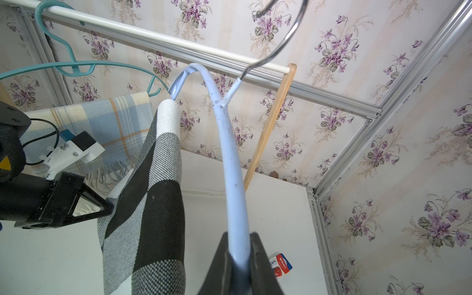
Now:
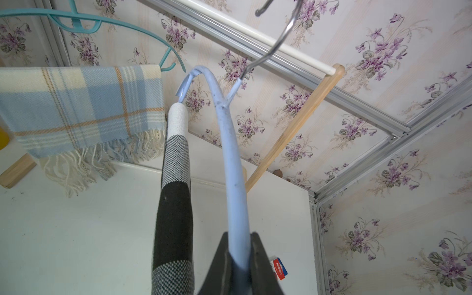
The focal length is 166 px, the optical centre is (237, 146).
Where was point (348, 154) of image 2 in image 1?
[334, 143]
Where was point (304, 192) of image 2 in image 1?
[301, 189]
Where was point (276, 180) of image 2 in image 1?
[272, 181]
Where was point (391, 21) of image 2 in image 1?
[337, 21]
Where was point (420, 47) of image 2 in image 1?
[368, 38]
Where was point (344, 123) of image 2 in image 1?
[322, 116]
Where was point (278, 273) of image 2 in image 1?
[282, 267]
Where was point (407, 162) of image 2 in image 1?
[386, 140]
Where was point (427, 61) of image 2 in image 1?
[378, 48]
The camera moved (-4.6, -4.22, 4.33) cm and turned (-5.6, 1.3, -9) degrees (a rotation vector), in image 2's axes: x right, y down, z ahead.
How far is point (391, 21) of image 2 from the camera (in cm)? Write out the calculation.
Match in image 1: (337, 21)
Lens distortion: small, but non-square pixels can throw off triangulation
Estimated depth ≈ 39.5 cm
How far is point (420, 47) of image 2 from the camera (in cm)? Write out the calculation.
Match in image 1: (368, 38)
Lens distortion: small, but non-square pixels can throw off triangulation
Estimated depth ≈ 40.8 cm
